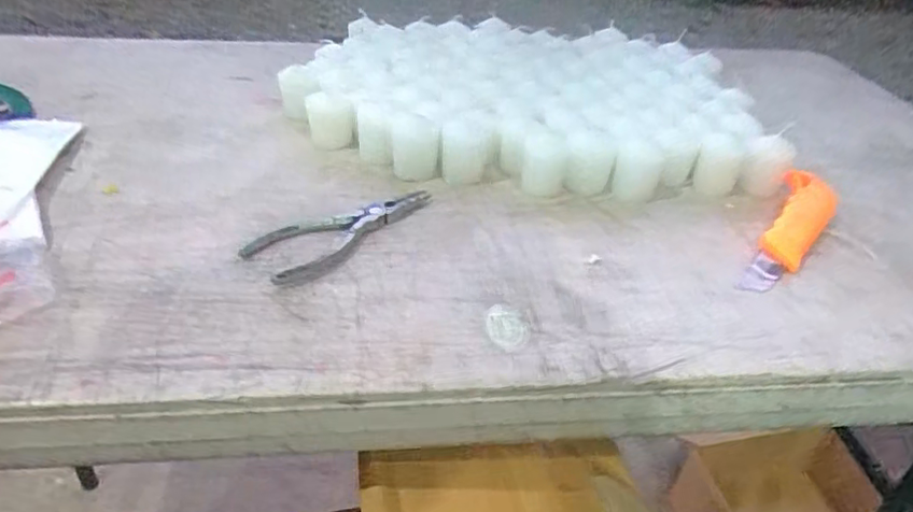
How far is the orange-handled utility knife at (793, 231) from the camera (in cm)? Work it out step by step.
Edge pixels: (813, 173), (760, 292)
Actual size across the line of sight: about 9.7 cm
Size in the image = sqrt((813 - 760)^2 + (292 - 173)^2) = 130 px
Focal length: about 650 px
Depth = focal length * actual size / size in the image = 650 * 9.7 / 130 = 48.5 cm
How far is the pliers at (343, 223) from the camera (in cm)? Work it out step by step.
Edge pixels: (238, 253), (429, 202)
Actual size across the line of sight: about 13.6 cm
Size in the image = sqrt((429 - 238)^2 + (253 - 202)^2) = 198 px
Depth = focal length * actual size / size in the image = 650 * 13.6 / 198 = 44.6 cm
